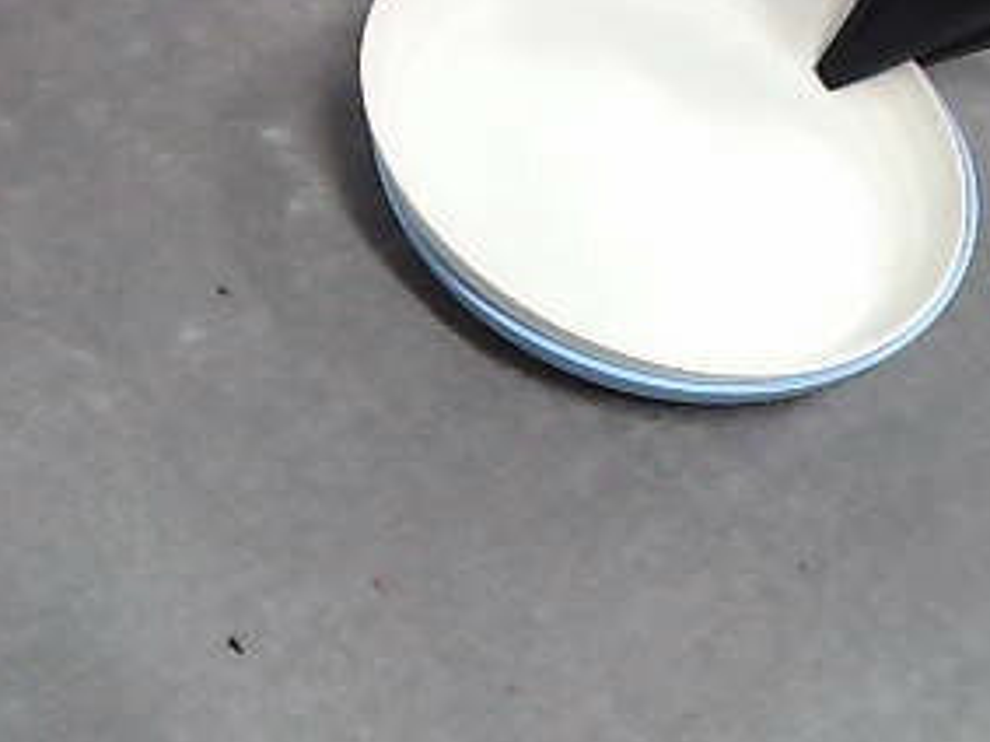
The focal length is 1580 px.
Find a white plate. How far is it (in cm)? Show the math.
Location: (606, 127)
Endpoints: (369, 26), (965, 269)
Size in the image = √((965 - 369)² + (269 - 26)²) = 644 px
True size ≈ 20.4 cm
Distance from the camera = focal length · true size / size in the image = 1580 · 20.4 / 644 = 50.0 cm
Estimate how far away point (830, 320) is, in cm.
50.6
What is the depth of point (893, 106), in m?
0.55
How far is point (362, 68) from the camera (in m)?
0.49
